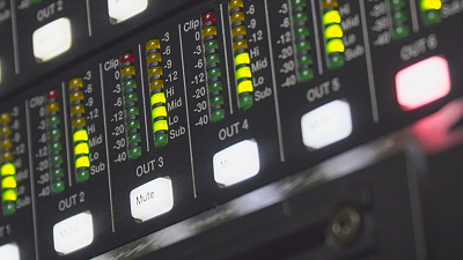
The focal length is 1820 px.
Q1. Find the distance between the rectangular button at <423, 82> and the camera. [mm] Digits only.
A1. 354

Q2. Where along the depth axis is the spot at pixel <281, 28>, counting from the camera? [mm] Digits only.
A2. 382

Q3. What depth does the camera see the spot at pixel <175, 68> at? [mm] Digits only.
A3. 402

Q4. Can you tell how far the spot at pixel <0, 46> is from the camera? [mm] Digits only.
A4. 447

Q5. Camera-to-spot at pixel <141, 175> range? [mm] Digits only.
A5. 401

